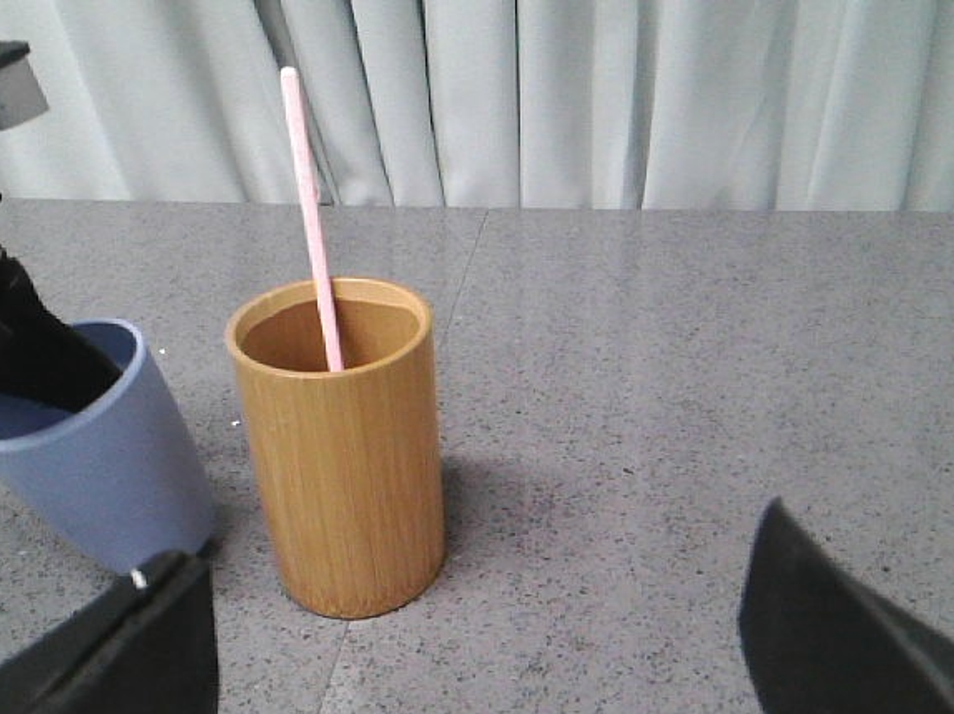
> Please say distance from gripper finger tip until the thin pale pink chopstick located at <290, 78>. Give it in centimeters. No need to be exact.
Estimated at 26 centimeters.
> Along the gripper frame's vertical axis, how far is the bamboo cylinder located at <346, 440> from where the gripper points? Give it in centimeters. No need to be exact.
The up/down move of the end effector in its own frame that lines it up with the bamboo cylinder located at <346, 440> is 6 centimeters down.
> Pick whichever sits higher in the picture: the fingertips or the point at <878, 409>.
In the picture, the point at <878, 409> appears higher than the fingertips.
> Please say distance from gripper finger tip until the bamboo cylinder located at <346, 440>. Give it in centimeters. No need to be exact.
Estimated at 20 centimeters.
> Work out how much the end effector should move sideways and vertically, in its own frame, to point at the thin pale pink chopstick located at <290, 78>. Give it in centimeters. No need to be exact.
Move 7 centimeters to the left and 7 centimeters up.
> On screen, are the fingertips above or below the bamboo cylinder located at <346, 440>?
In the photo, the fingertips are below the bamboo cylinder located at <346, 440>.
